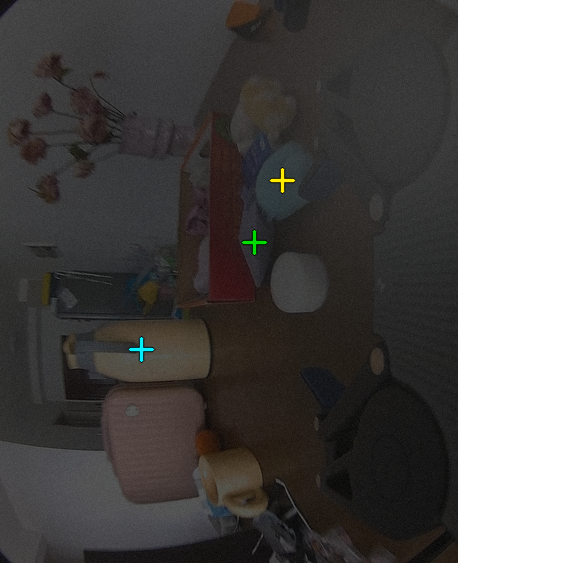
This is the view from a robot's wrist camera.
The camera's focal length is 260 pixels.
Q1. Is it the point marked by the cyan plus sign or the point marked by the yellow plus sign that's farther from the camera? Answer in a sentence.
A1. Of the point marked by the cyan plus sign and the point marked by the yellow plus sign, the one sitting further away is the point marked by the cyan plus sign.

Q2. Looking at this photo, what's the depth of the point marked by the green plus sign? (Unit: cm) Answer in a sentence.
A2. The distance from the camera to the point marked by the green plus sign is 29.1 centimeters.

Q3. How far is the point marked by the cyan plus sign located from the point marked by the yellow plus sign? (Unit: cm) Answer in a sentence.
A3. In the real scene, the point marked by the cyan plus sign and the point marked by the yellow plus sign are separated by 41.0 centimeters, point to point.

